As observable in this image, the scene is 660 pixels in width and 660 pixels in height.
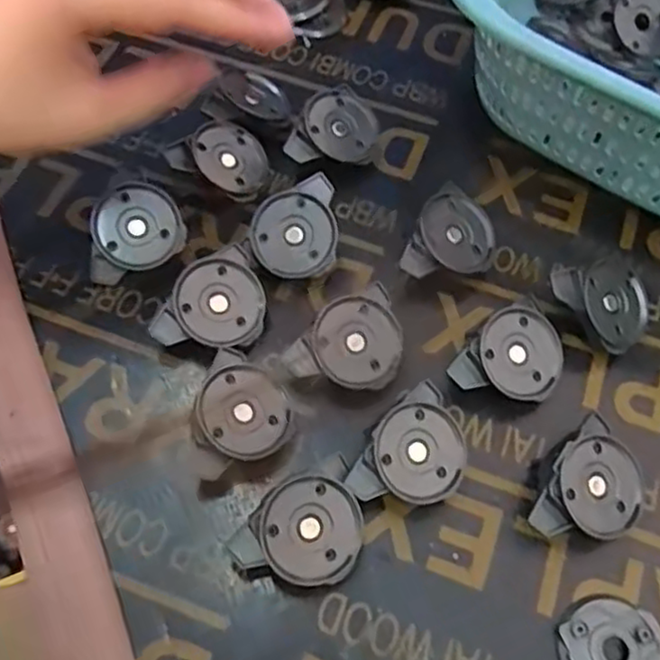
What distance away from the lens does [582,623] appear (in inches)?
11.18

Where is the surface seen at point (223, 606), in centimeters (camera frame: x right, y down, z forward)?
(-4.4, 11.3, 28.6)

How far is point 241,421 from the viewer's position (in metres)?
0.31

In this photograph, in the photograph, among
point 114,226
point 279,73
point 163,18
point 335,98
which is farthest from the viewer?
point 279,73

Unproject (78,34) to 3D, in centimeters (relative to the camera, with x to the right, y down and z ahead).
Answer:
(-9.3, -10.9, 25.9)

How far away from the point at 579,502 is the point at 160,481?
180 mm

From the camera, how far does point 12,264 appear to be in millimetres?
361

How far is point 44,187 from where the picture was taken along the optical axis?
0.39m

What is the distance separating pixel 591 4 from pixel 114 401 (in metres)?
0.37

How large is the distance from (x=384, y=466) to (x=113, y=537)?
121 mm

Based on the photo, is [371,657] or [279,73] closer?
[371,657]

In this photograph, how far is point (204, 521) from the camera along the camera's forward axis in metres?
0.30

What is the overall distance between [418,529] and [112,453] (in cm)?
14.2

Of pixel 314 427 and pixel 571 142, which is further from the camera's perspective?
pixel 571 142

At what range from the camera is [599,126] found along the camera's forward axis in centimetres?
33.8

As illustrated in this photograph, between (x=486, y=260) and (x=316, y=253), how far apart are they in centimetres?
8.7

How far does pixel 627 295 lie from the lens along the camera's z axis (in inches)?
13.54

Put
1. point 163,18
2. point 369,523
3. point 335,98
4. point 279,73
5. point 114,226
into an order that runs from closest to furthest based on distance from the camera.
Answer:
point 163,18, point 369,523, point 114,226, point 335,98, point 279,73

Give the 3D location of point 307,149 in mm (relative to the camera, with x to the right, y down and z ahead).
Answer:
(-12, -98, 379)

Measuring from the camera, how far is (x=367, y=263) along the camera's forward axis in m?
0.37

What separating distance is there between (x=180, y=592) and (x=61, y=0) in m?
0.23

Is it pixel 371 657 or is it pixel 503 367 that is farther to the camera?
pixel 503 367

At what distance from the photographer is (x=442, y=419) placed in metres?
0.31
